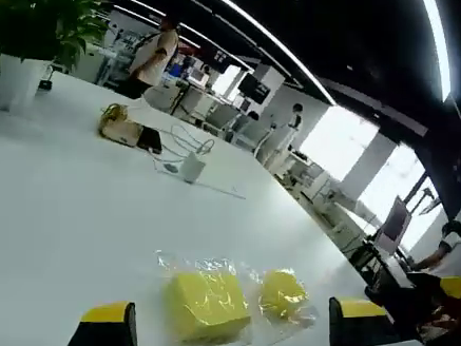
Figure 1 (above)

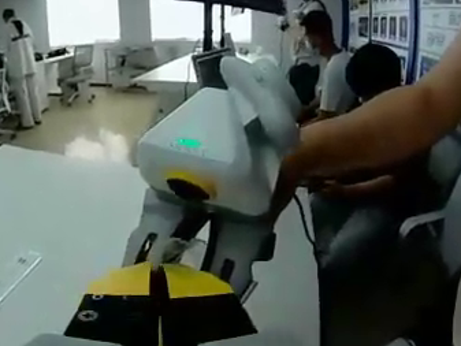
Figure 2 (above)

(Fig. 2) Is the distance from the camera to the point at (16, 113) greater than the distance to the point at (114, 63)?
No.
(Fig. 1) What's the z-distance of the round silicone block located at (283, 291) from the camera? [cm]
Roughly 30.7 centimeters from the viewpoint.
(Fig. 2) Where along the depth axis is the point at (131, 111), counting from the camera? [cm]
Looks like 383.2 centimeters.
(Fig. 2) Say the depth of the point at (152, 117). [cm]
The camera is 360.4 centimeters from the point at (152, 117).
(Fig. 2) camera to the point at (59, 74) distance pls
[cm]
Estimated at 395.5 centimeters.
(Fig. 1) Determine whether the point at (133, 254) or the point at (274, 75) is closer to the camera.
That's the point at (133, 254).
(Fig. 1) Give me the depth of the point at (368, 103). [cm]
I'd estimate 405.6 centimeters.
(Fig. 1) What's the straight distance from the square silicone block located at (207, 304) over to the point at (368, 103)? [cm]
Close to 518.8 centimeters.
